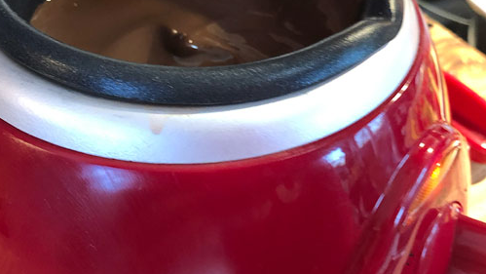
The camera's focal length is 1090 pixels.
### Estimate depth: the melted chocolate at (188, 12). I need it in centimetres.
Approximately 31.0 cm.

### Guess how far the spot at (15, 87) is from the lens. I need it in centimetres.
Approximately 24.3 cm.

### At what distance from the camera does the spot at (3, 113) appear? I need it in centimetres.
Approximately 24.4 cm.

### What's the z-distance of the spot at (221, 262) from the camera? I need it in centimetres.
Approximately 24.0 cm.

